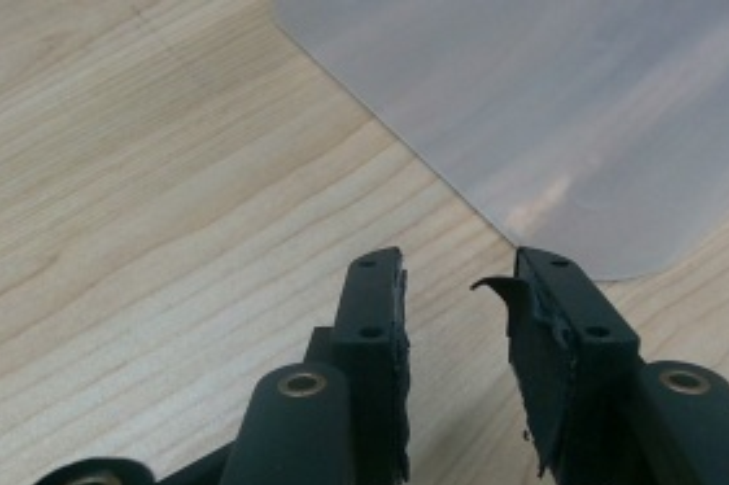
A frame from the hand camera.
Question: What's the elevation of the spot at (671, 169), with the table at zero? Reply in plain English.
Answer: Its height is 0.0 cm.

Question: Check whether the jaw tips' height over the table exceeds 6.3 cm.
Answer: No

